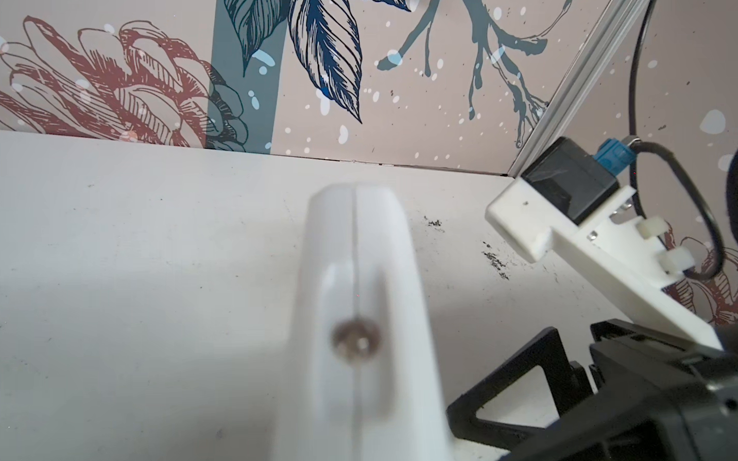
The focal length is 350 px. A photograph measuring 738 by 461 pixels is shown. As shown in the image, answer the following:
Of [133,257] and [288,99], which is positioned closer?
[133,257]

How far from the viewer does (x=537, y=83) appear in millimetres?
669

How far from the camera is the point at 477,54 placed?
57.4 centimetres

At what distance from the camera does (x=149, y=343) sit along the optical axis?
0.228m

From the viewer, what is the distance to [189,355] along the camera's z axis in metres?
0.232

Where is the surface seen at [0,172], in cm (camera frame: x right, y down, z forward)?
(-31.0, -4.6, 28.3)

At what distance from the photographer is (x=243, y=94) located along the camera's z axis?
0.444 meters

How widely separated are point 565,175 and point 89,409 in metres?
0.265

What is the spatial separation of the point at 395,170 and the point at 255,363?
1.275 feet

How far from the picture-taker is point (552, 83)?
68.5 centimetres

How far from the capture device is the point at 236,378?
23.1 centimetres

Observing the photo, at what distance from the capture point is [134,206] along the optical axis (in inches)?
12.15

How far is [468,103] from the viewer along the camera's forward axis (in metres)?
0.627

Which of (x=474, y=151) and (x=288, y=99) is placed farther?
(x=474, y=151)

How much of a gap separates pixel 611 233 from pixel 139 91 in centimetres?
46.3

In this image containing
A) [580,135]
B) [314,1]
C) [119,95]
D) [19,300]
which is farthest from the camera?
[580,135]

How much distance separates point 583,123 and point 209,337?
0.746 meters

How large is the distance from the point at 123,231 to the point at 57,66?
205 mm

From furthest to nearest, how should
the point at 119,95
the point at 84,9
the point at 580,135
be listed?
the point at 580,135 → the point at 119,95 → the point at 84,9

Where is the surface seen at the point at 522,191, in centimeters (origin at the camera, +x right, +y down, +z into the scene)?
(6.7, -1.6, 15.4)

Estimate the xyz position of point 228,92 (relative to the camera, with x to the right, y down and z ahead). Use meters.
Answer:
(-0.180, -0.166, 0.434)

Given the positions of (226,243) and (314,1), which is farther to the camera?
(314,1)

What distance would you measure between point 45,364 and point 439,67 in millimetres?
566
